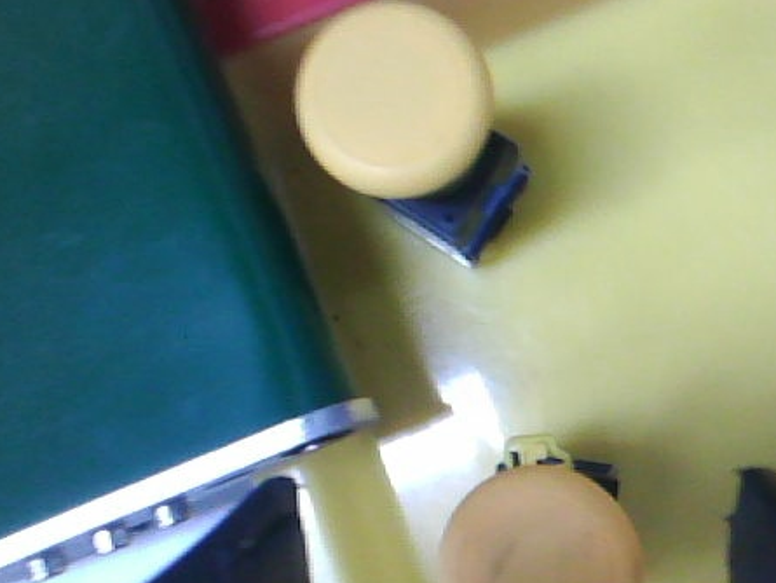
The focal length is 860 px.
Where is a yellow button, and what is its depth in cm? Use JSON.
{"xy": [393, 89], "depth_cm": 16.8}
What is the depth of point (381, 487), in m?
0.23
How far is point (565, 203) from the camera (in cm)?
24.3
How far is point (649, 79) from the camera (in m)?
0.25
